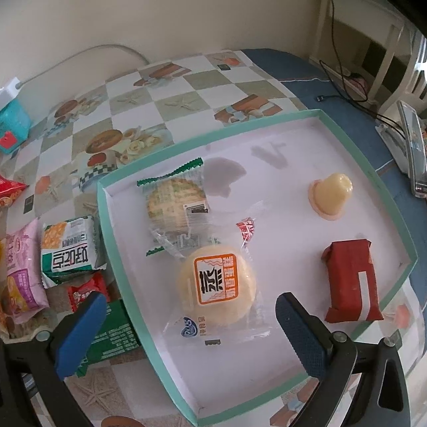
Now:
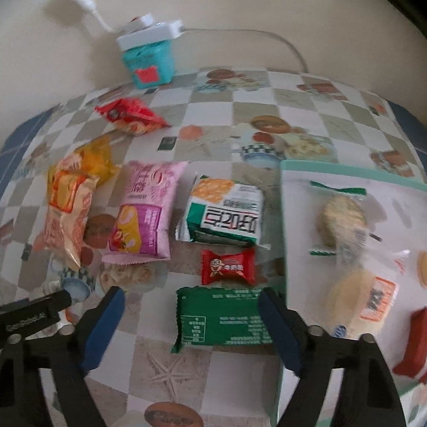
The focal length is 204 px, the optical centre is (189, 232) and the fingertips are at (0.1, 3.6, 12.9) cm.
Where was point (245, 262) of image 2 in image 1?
[97, 285]
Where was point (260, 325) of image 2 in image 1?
[118, 336]
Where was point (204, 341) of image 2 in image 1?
[89, 361]
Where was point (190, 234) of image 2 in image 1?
[52, 280]
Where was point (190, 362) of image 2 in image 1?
[102, 379]
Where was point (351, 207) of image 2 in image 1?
[180, 187]
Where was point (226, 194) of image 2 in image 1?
[62, 236]
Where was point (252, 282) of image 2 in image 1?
[108, 300]
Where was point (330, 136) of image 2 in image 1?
[165, 120]
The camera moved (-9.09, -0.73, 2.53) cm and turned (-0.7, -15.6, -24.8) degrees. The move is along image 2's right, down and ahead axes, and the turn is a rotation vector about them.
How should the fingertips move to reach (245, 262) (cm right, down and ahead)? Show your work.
Same point in image 1: (97, 285)
Lens distortion: too large to triangulate
Depth ≈ 15.2 cm
Right of the camera = (x - centre x) × depth / focal length = (245 - 189) × 15.2 / 204 = 4.2 cm
Down from the camera = (y - centre y) × depth / focal length = (262 - 232) × 15.2 / 204 = 2.2 cm
Offset = (right, down, depth) - fingertips = (4.2, 2.2, 15.2) - (0.1, 3.6, 12.9) = (4.1, -1.4, 2.3) cm
Between the fingers? no
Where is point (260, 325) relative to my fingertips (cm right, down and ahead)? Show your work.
Same point in image 1: (118, 336)
Lens distortion: too large to triangulate
Depth ≈ 12.0 cm
Right of the camera ≈ 4.7 cm
Down from the camera ≈ 6.2 cm
Offset = (right, down, depth) - fingertips = (4.7, 6.2, 12.0) - (0.1, 3.6, 12.9) = (4.6, 2.6, -0.9) cm
Between the fingers? no
